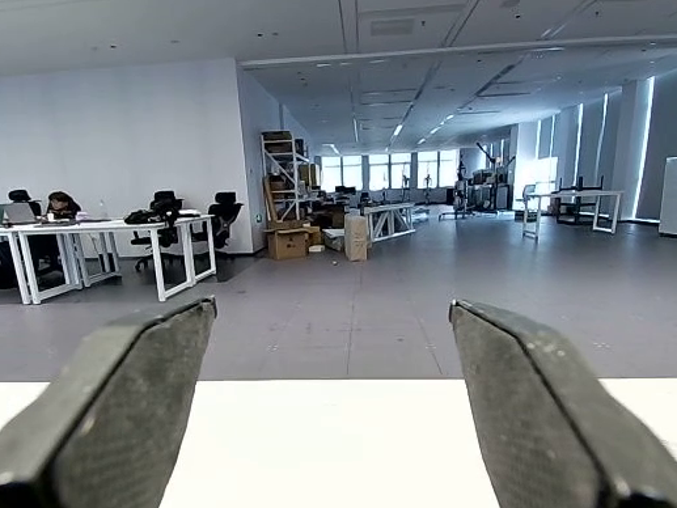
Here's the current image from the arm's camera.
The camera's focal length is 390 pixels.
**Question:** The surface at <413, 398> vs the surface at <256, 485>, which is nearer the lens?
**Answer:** The surface at <256, 485>.

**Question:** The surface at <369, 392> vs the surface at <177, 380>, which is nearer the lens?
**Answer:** The surface at <177, 380>.

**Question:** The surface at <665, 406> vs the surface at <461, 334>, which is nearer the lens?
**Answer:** The surface at <461, 334>.

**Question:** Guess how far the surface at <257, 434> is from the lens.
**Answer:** 35.5 cm.

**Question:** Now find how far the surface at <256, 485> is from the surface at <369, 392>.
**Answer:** 16.3 cm.

